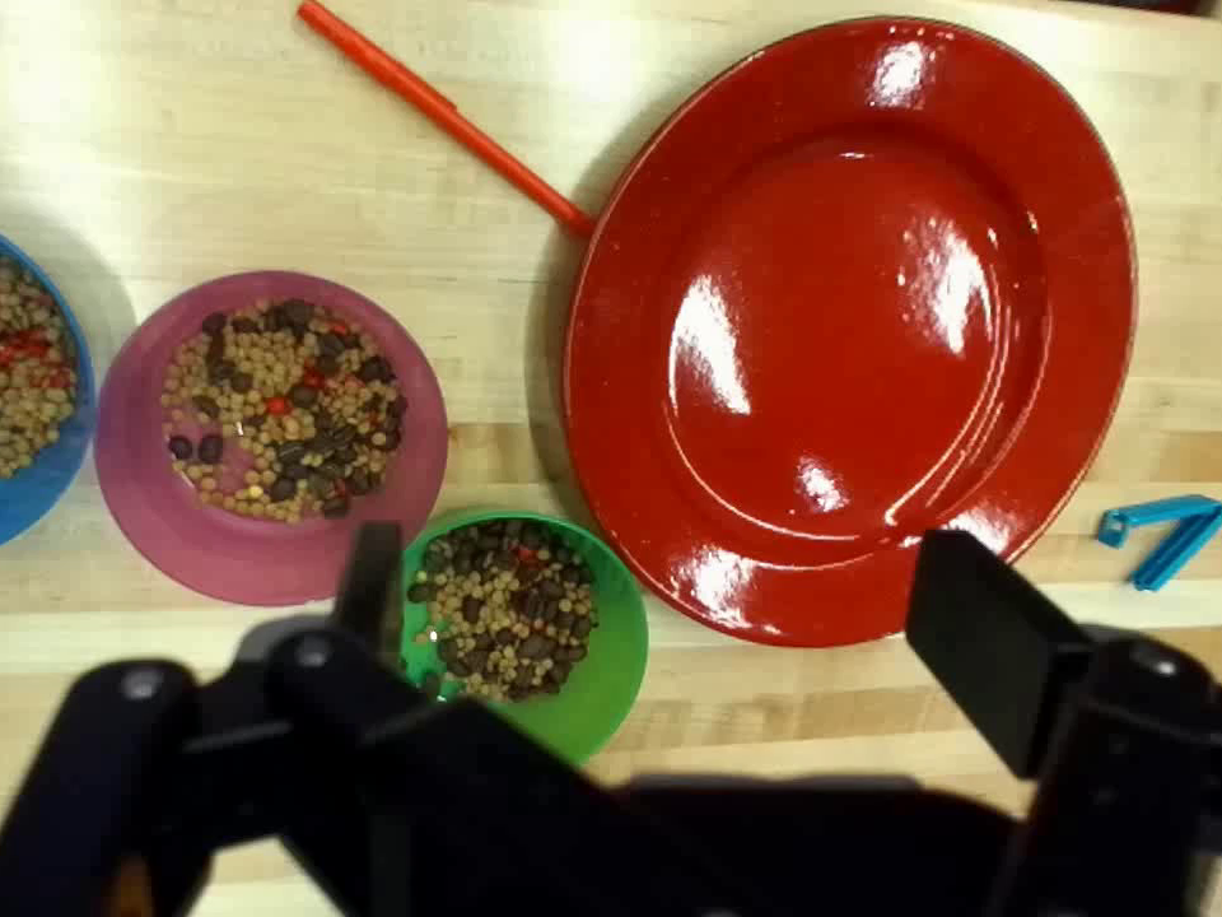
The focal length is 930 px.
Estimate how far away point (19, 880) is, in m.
0.079
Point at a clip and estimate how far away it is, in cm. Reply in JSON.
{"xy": [1174, 510], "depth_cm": 44.2}
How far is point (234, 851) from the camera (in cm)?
41.0
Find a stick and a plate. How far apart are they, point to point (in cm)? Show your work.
Stick: at (462, 131), depth ≈ 34.0 cm
Plate: at (844, 344), depth ≈ 39.2 cm
Offset in the image plane ≈ 17.4 cm
Depth offset = 39.2 - 34.0 = 5.2 cm
Total distance = sqrt(offset in the image plane^2 + depth offset^2) = sqrt(17.4^2 + 5.2^2) = 18.2 cm
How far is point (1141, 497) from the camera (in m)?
0.447
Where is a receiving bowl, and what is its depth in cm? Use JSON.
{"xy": [252, 562], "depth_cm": 34.7}
